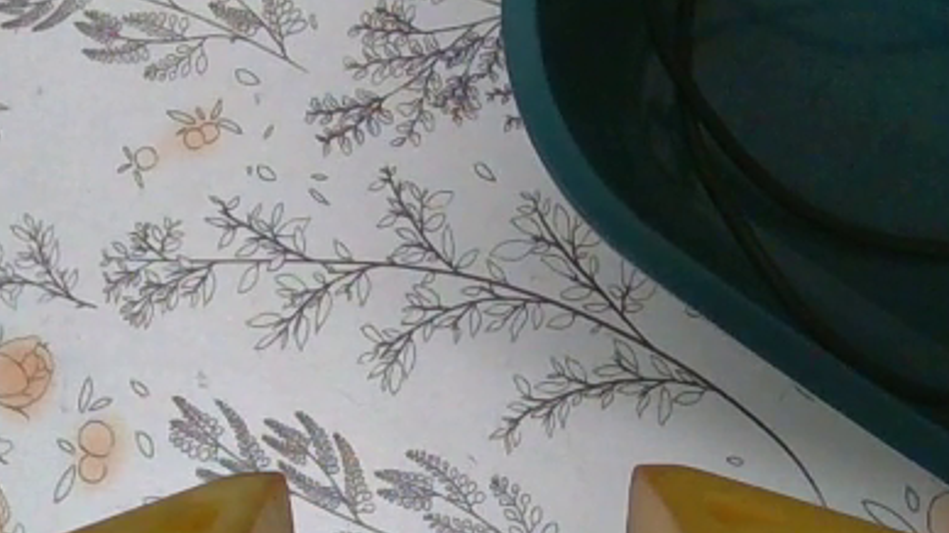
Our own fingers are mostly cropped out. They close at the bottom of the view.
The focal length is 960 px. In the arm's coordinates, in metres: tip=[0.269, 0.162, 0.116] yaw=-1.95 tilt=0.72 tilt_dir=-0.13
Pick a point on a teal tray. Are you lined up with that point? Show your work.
Teal tray: pixel (869, 67)
Going straight down, the gripper lands at: (568, 458)
Error right in the picture ≈ 0.064 m
Error up in the picture ≈ 0.074 m
Picture right, in the arm's axes = (cos(yaw), sin(yaw)) = (cos(-1.95), sin(-1.95)) = (-0.370, -0.929)
Picture up, in the arm's axes = (-sin(yaw), cos(yaw)) = (0.929, -0.370)
Move = error right × picture right + error up × picture up = 0.064 × (-0.370, -0.929) + 0.074 × (0.929, -0.370) = (0.045, -0.087) m
New position = tip + move = (0.269, 0.162) + (0.045, -0.087) = (0.314, 0.075) m
Length of the move = √(0.045² + (-0.087)²) = 0.098 m
Lined up (within 0.02 m)? 0.098 ≥ 0.02, so no
